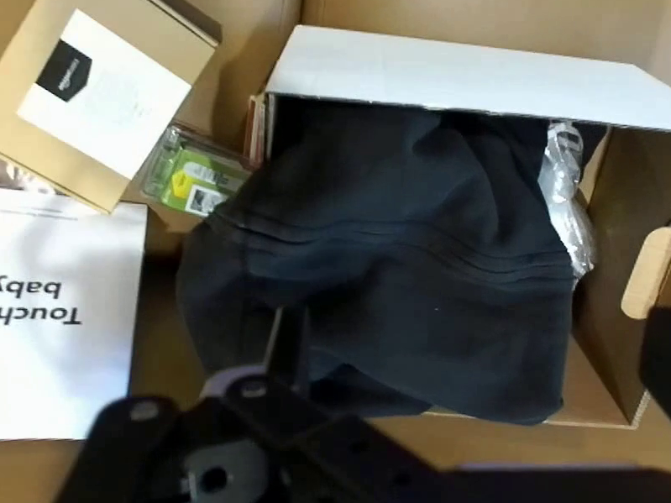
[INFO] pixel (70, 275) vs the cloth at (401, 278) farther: pixel (70, 275)
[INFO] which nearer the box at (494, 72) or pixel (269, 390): pixel (269, 390)
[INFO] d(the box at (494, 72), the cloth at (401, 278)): 9.0 inches
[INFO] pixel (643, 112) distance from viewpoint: 20.6 inches
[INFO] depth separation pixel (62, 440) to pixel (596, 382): 5.2 inches
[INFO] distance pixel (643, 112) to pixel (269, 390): 20.3 inches
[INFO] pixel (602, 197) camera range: 29.1 inches
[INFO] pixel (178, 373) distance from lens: 25.4 inches
